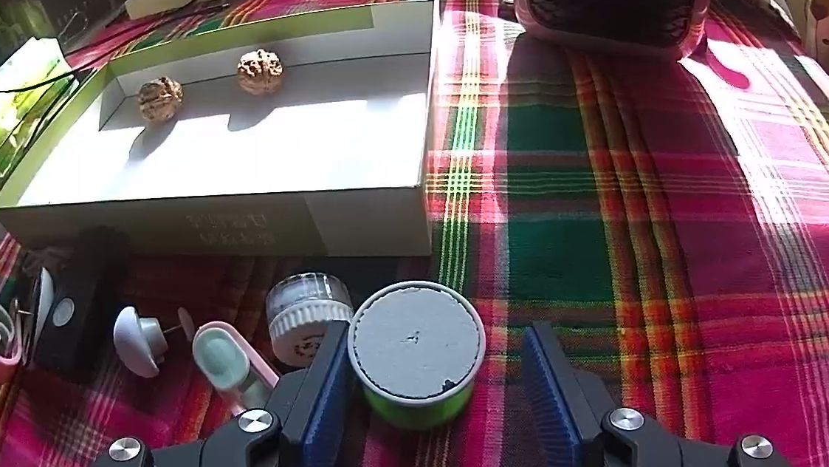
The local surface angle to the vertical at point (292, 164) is 88°.
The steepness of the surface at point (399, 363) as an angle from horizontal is 9°.
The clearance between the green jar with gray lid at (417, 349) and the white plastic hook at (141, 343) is 7.4 centimeters.
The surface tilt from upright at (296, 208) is 2°.
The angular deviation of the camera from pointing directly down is 40°.
